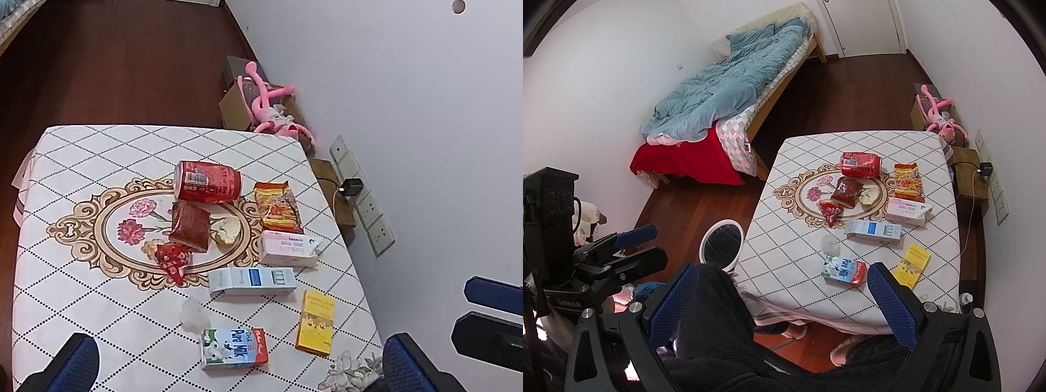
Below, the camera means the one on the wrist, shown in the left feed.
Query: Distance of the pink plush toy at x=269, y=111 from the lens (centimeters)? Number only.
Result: 125.1
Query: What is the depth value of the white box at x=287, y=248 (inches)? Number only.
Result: 21.5
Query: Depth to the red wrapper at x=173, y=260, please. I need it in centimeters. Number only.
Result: 50.5
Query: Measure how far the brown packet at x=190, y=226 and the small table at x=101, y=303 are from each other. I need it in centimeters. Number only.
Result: 17.8
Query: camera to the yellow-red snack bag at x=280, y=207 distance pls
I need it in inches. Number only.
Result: 24.1
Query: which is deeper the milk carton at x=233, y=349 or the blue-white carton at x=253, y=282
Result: blue-white carton
